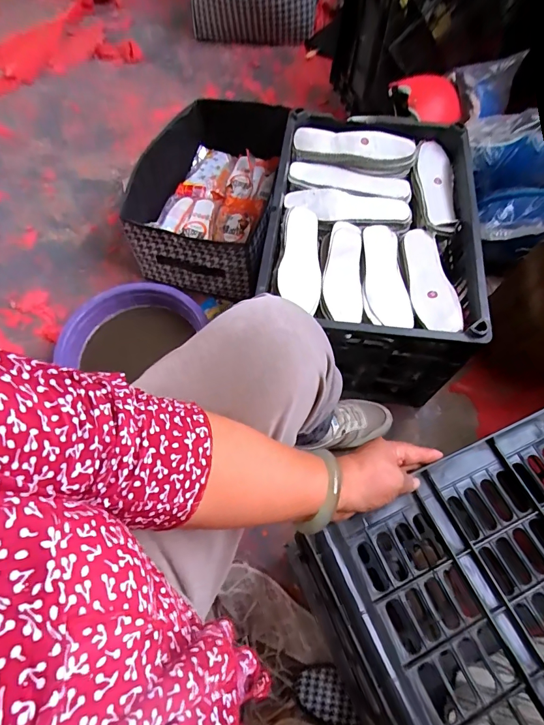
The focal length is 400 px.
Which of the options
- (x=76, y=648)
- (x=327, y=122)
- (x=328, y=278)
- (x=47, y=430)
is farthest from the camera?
(x=327, y=122)

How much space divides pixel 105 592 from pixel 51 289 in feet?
3.440

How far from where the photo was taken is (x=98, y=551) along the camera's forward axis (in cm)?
19.8

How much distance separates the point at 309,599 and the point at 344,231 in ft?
2.017

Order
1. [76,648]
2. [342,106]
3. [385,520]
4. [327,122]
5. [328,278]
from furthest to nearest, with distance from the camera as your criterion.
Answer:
[342,106], [327,122], [328,278], [385,520], [76,648]

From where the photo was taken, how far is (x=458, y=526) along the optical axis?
409 millimetres

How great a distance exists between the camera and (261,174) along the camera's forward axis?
1.030 m

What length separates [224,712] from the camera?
0.755 feet

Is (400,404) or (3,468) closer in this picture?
(3,468)

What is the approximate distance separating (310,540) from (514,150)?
77.9 cm

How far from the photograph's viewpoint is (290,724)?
590 millimetres

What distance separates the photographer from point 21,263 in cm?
106.8

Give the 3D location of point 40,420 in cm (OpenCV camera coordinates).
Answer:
(-12.1, 3.0, 20.8)

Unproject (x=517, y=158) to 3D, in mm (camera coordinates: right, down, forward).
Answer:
(454, -377, 740)

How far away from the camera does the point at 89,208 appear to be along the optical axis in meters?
1.092

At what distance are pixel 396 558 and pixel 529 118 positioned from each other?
0.955 meters

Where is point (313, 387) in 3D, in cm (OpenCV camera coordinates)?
(3.8, 2.3, 37.0)

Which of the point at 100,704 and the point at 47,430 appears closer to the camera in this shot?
the point at 100,704

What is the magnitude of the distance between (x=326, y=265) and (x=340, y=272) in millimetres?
29

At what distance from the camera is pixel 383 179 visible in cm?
77.1

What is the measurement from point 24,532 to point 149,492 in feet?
0.360

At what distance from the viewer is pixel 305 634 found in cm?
65.8

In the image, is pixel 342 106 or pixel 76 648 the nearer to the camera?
pixel 76 648
